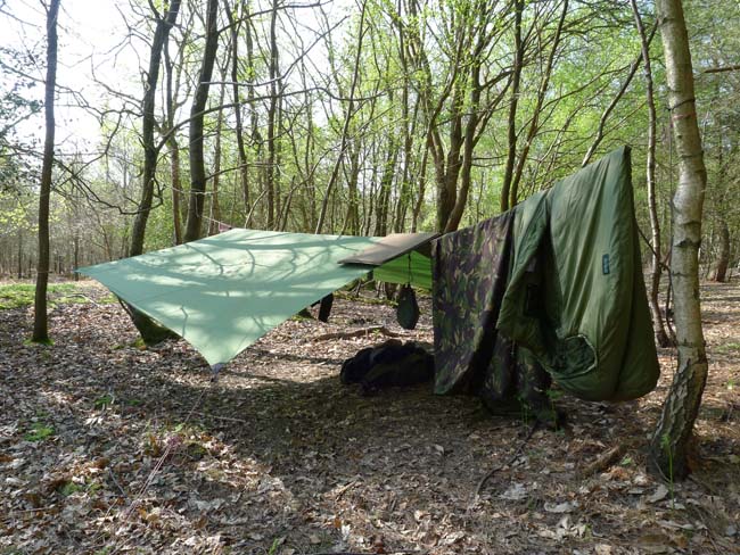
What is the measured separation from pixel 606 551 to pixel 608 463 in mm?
600

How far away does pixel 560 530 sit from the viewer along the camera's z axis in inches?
73.2

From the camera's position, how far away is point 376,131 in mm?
7832

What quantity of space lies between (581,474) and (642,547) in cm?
50

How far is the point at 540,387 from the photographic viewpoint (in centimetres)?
260

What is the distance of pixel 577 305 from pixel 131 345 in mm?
5406

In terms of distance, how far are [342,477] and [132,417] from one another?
196 cm

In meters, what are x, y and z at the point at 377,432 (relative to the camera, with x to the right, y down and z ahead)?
(0.06, 1.16, 3.04)

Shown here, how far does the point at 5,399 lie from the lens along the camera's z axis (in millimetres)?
3557

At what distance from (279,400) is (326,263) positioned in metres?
1.35

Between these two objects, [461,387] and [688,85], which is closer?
[688,85]

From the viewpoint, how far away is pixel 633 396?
1749 millimetres

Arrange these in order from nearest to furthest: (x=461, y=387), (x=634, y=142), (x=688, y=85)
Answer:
(x=688, y=85)
(x=461, y=387)
(x=634, y=142)

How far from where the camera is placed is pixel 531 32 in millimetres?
5969

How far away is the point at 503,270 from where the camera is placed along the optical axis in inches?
101

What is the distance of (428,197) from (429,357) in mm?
10796

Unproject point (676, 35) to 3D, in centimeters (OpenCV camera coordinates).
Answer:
(148, -117, 197)

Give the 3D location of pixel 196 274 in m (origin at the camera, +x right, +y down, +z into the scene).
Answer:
(-1.58, -0.03, 3.71)

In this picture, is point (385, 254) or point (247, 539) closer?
point (247, 539)

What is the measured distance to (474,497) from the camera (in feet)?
7.13

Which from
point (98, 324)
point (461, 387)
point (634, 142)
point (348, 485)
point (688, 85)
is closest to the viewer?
point (688, 85)

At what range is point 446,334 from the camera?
321 cm

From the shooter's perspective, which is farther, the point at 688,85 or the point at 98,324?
the point at 98,324
